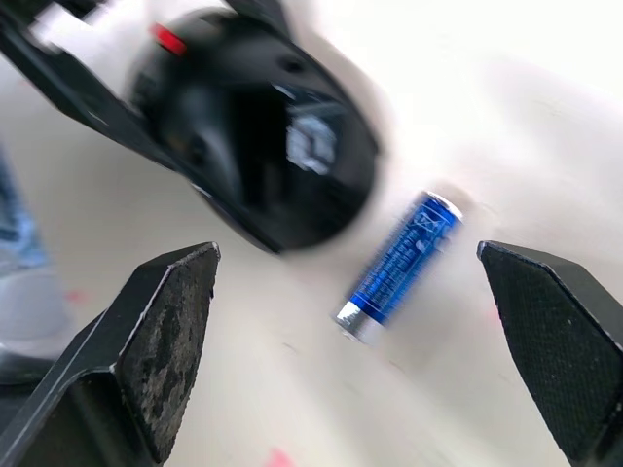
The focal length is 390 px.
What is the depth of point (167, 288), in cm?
6.8
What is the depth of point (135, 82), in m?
0.148
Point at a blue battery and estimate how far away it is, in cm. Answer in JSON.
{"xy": [431, 218], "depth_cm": 12.1}
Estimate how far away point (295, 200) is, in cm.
12.5
